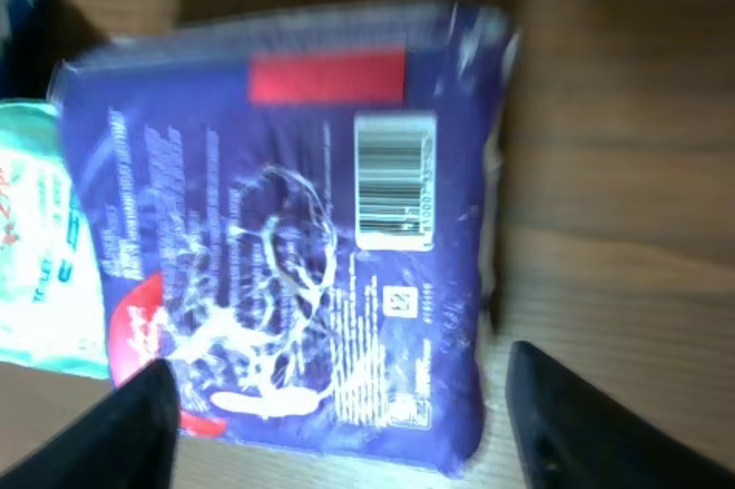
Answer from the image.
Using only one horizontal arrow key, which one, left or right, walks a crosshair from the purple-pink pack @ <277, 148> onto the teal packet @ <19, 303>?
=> left
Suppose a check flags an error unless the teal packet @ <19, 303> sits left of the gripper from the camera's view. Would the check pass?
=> yes
